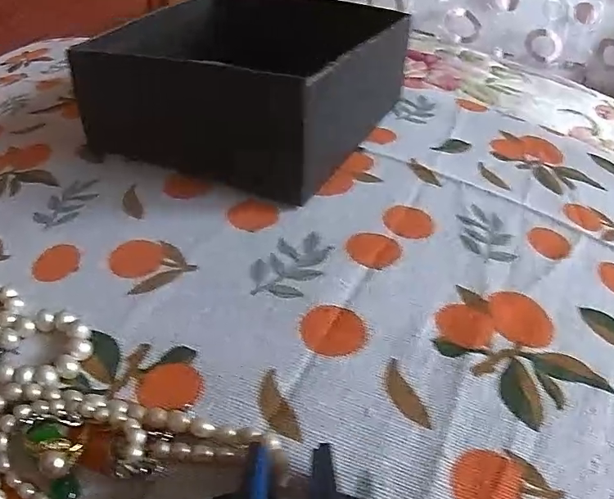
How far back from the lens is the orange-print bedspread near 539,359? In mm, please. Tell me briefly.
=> Roughly 155 mm.
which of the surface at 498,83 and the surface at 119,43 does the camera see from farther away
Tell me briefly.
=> That's the surface at 498,83.
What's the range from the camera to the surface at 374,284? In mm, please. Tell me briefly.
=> 177 mm or so.
